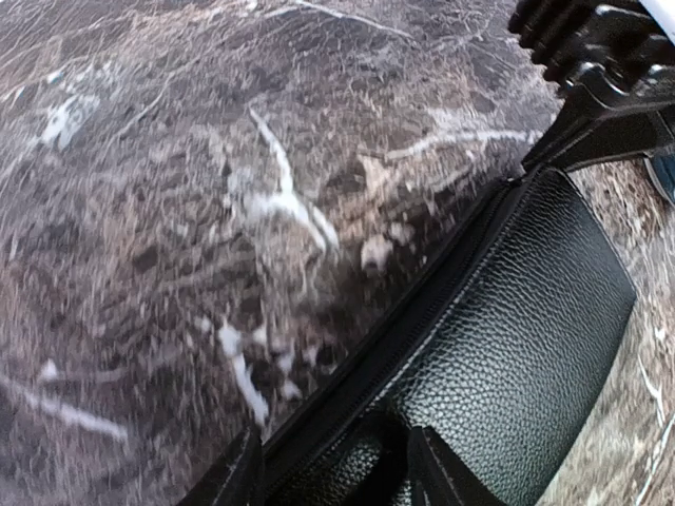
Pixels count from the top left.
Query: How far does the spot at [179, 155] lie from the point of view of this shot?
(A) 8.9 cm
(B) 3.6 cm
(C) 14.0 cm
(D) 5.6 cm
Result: C
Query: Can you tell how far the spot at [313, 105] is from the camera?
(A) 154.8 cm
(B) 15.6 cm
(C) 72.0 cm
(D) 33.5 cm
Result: B
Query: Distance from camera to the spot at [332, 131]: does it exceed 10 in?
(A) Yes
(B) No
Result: B
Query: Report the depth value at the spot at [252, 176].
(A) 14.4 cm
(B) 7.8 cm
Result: A
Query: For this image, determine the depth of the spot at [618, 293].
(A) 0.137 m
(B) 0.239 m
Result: A
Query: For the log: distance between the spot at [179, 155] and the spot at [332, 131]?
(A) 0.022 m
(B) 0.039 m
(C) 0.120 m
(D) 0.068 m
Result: D
